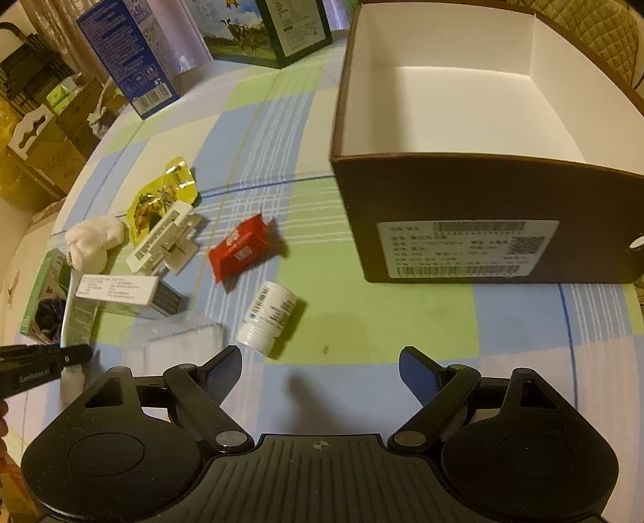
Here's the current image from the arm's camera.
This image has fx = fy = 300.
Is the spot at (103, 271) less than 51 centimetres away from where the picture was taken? yep
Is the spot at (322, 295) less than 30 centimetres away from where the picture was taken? yep
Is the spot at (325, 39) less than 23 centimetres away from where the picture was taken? nope
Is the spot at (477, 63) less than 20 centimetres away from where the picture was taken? nope
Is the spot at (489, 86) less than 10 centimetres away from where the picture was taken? nope
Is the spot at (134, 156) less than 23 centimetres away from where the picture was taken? nope
